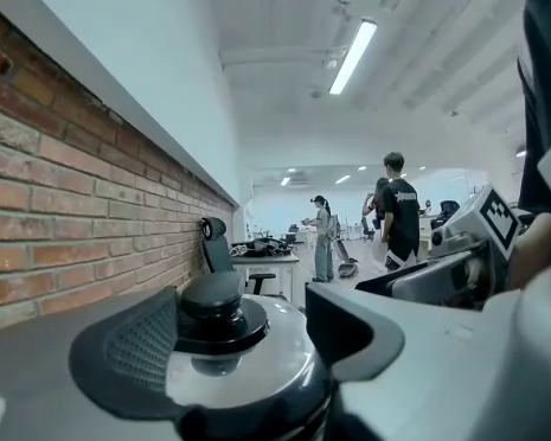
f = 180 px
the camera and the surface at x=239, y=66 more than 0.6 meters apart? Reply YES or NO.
YES
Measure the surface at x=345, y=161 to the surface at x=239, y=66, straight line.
Approximately 2.46 meters
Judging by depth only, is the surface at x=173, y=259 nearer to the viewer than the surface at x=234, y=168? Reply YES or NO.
YES
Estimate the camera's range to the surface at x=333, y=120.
Approximately 3.18 meters
